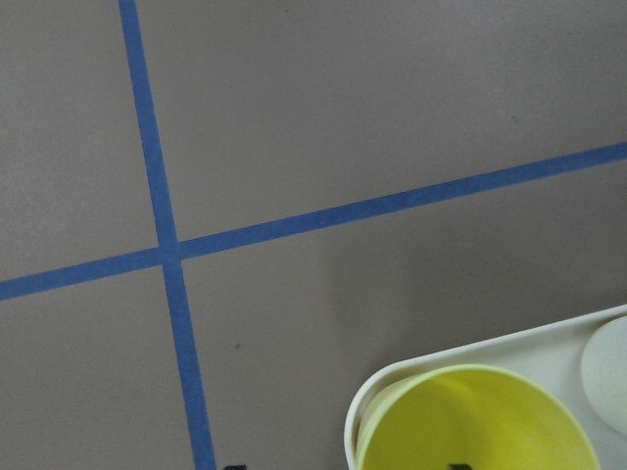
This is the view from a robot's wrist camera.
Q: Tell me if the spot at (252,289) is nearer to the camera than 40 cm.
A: Yes.
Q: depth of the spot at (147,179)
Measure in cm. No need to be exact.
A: About 25 cm.
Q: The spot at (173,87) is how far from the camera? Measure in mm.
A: About 263 mm.
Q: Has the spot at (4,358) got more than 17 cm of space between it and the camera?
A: Yes.
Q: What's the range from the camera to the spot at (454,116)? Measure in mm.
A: About 262 mm.
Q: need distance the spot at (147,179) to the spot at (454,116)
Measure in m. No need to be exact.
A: About 0.18 m.
